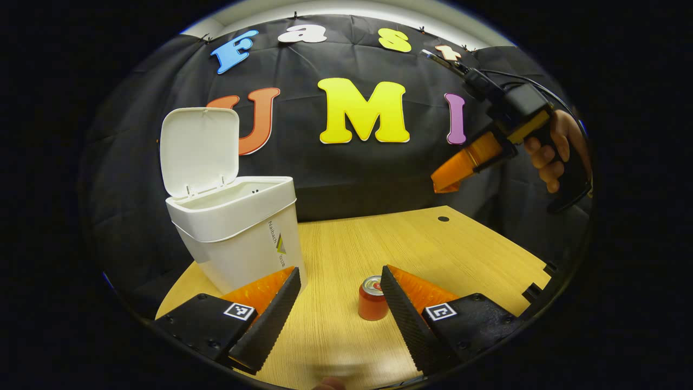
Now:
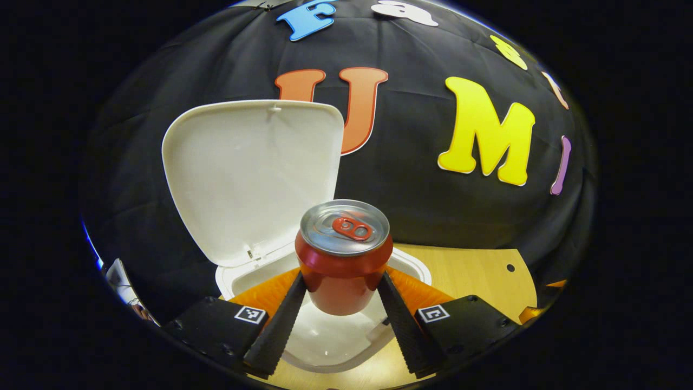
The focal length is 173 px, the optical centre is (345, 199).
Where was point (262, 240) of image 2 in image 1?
[197, 183]
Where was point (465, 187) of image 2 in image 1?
[349, 153]
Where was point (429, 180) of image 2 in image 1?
[318, 154]
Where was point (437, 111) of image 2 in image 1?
[314, 106]
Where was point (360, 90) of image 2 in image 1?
[261, 105]
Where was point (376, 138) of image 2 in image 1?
[275, 135]
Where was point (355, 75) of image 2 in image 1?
[258, 94]
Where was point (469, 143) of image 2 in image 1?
[341, 121]
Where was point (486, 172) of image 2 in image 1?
[363, 138]
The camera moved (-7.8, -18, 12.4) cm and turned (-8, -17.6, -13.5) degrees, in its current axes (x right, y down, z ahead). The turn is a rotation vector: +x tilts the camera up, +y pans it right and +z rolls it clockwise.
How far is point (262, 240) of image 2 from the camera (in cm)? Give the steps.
Same point in image 1: (197, 183)
Lens distortion: too large to triangulate
Depth by eye ≈ 17.2 cm
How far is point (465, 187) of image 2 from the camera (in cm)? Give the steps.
Same point in image 1: (349, 153)
Lens distortion: too large to triangulate
Depth by eye ≈ 35.9 cm
